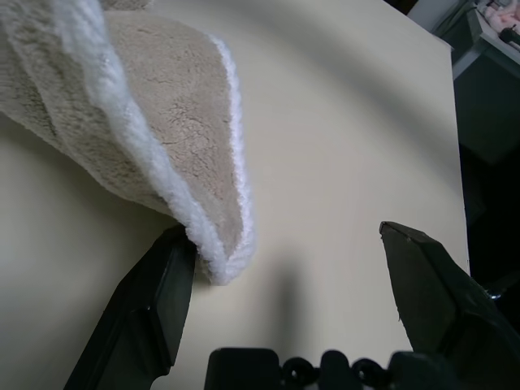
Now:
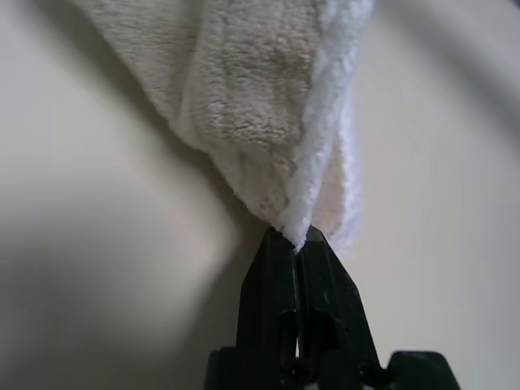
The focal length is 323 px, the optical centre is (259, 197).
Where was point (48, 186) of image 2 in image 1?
out of view
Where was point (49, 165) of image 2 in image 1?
out of view
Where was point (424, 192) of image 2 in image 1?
[342, 212]
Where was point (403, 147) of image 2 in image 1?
[320, 173]
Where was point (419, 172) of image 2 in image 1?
[337, 195]
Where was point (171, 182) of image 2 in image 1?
[82, 241]
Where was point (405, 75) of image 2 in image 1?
[321, 104]
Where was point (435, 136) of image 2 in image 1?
[352, 158]
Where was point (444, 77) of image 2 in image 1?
[359, 101]
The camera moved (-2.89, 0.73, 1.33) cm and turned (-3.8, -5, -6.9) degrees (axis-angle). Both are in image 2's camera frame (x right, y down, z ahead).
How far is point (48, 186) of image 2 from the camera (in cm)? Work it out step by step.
Match in image 1: out of view, so can't triangulate
Depth by eye: about 10.8 cm
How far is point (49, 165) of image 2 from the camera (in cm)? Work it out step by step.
Match in image 1: out of view, so can't triangulate
Depth by eye: about 11.1 cm
